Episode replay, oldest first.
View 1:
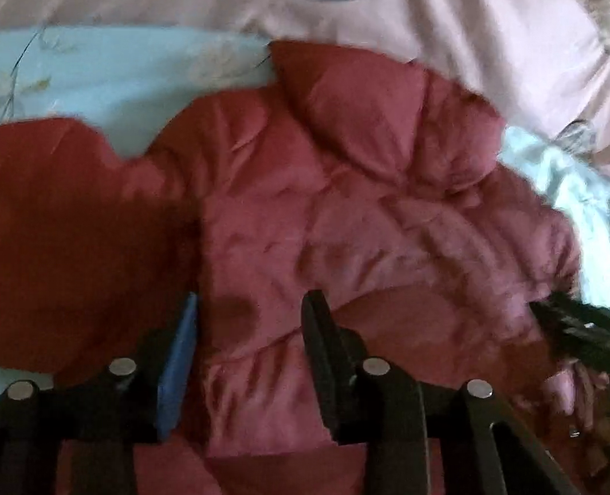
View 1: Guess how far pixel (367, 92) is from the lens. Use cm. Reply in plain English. The distance from the camera to pixel (367, 92) is 26.7 cm.
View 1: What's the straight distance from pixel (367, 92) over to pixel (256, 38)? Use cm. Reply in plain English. Pixel (256, 38) lies at a distance from pixel (367, 92) of about 13.8 cm.
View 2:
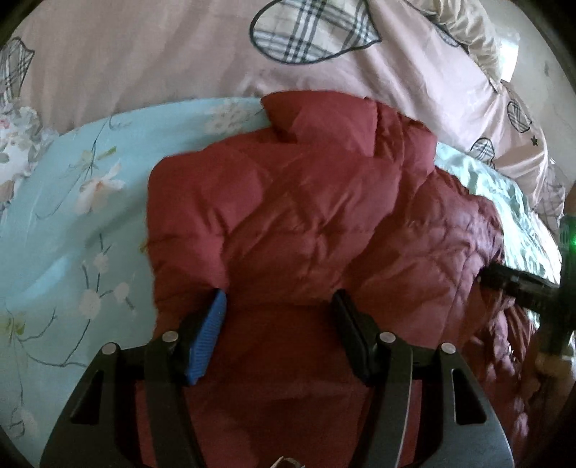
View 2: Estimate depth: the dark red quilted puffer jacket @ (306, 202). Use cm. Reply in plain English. The estimated depth of the dark red quilted puffer jacket @ (306, 202) from the camera is 12.6 cm.
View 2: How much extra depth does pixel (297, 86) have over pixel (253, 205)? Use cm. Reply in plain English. The extra depth of pixel (297, 86) over pixel (253, 205) is 14.6 cm.
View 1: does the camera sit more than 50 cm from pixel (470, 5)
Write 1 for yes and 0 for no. 0
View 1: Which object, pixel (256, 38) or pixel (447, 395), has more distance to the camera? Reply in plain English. Between pixel (447, 395) and pixel (256, 38), the one that lies farther from the camera is pixel (256, 38).
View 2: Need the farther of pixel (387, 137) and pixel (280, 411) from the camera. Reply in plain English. Of pixel (387, 137) and pixel (280, 411), the one farther from the camera is pixel (387, 137).
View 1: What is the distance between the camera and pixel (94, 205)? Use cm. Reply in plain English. Pixel (94, 205) appears at a camera distance of 16.6 cm.
